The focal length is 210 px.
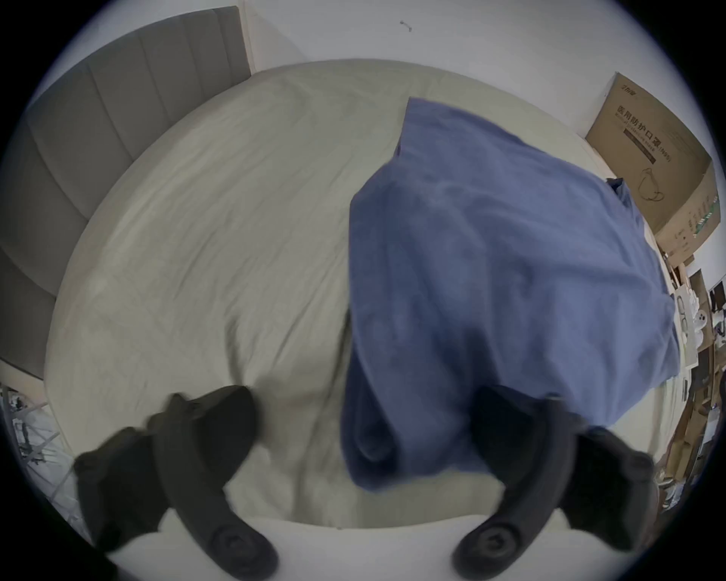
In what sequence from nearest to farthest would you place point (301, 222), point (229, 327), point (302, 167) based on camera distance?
point (229, 327), point (301, 222), point (302, 167)

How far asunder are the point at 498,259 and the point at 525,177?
0.10 m

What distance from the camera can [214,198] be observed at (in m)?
0.13

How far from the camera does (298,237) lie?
0.12 metres

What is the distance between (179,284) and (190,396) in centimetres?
6.7

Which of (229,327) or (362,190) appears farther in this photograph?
(362,190)

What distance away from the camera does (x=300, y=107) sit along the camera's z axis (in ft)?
0.65

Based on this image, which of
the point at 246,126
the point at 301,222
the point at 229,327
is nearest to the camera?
the point at 229,327

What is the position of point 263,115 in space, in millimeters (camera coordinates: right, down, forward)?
(-128, -226, 196)

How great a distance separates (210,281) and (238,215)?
1.91 inches

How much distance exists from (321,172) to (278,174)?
3.3 cm

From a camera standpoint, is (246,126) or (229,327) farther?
(246,126)

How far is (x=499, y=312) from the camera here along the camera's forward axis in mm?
136

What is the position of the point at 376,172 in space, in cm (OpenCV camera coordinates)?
(0.9, -8.4, 13.7)

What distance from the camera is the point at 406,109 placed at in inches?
7.61

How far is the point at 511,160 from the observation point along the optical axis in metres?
0.16

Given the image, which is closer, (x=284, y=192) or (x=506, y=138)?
(x=284, y=192)

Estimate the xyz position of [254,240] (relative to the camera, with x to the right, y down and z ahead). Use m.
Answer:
(-0.063, -0.030, 0.113)

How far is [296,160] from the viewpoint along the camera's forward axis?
144 millimetres

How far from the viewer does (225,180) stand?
5.43 inches

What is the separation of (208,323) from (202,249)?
50 millimetres

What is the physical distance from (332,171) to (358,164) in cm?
2.0

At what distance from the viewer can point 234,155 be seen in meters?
0.15
